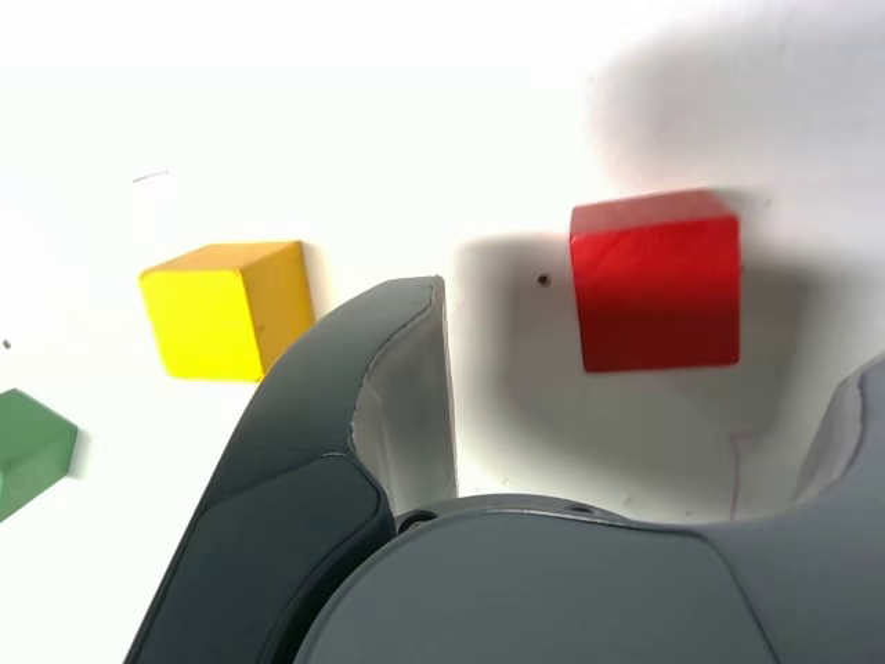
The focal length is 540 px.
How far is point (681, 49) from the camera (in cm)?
15.0
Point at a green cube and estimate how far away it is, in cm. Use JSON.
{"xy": [29, 450], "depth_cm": 25.6}
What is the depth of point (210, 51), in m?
0.18
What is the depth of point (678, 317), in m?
0.14
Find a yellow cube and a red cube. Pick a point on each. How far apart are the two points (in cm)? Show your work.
Yellow cube: pixel (226, 309), depth ≈ 17.4 cm
Red cube: pixel (656, 280), depth ≈ 14.2 cm
Gap across the image ≈ 12.6 cm
Depth gap = 17.4 - 14.2 = 3.2 cm
Distance = √(gap across the image² + depth gap²) = √(12.6² + 3.2²) = 13.0 cm
